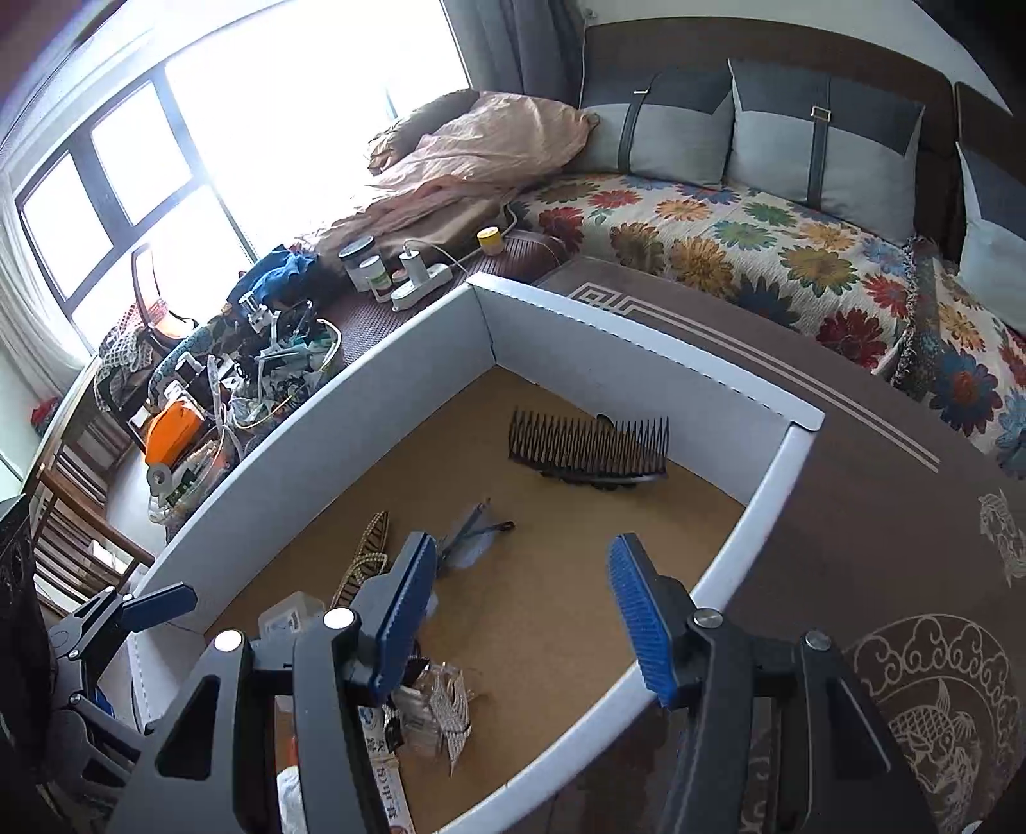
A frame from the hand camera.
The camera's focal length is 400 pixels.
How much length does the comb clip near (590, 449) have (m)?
0.134 m

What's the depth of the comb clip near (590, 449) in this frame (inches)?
12.4 in

